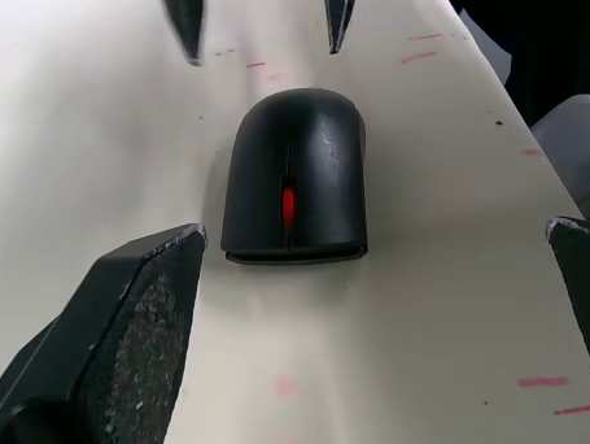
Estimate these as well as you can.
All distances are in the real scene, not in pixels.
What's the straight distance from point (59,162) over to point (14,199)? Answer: My estimate is 3.0 centimetres.
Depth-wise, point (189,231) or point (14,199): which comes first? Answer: Pretty sure it's point (189,231).
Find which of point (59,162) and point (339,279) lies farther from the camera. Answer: It would be point (59,162).
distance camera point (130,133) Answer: Somewhere near 29.7 centimetres.
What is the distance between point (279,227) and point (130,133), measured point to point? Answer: Best guess: 14.0 centimetres.
